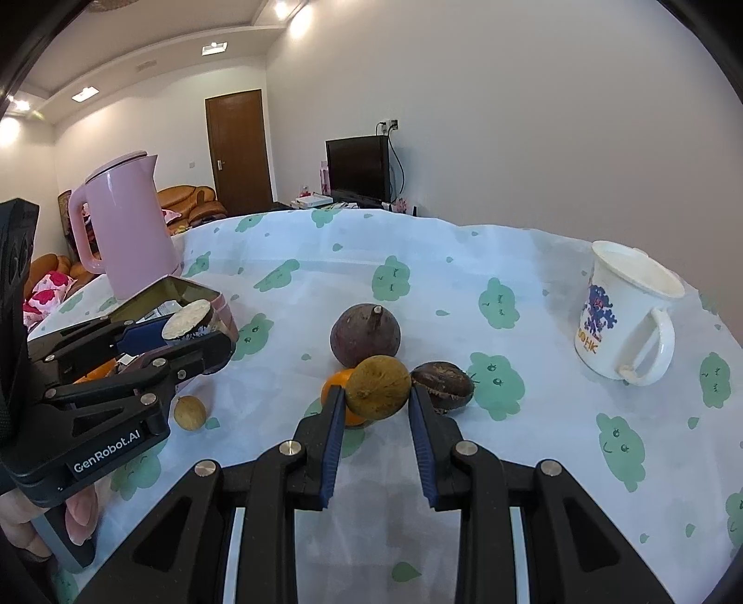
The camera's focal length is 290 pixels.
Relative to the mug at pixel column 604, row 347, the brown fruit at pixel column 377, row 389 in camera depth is closer.
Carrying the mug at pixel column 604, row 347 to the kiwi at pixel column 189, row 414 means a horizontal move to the left in the frame.
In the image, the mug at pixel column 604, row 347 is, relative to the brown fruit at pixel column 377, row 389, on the right.
